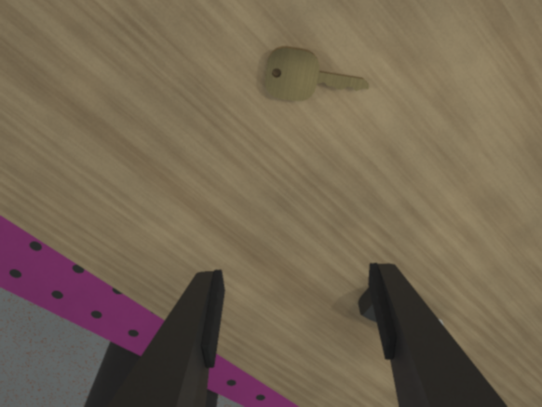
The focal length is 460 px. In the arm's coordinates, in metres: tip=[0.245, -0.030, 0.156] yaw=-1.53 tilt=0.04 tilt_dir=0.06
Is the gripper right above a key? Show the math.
Key: pixel (303, 74)
Going straight down, the gripper lands at: (289, 98)
Error right in the image ≈ 0.005 m
Error up in the image ≈ 0.011 m
Image right, in the arm's axes = (cos(yaw), sin(yaw)) = (cos(-1.53), sin(-1.53)) = (0.041, -0.999)
Image up, in the arm's axes = (-sin(yaw), cos(yaw)) = (0.999, 0.041)
Move = error right × image right + error up × image up = 0.005 × (0.041, -0.999) + 0.011 × (0.999, 0.041) = (0.011, -0.005) m
Goal = tip + move = (0.245, -0.030) + (0.011, -0.005) = (0.256, -0.035) m
Distance to move = √(0.011² + (-0.005)²) = 0.012 m
Lined up (within 0.02 m)? 0.012 < 0.02, so yes
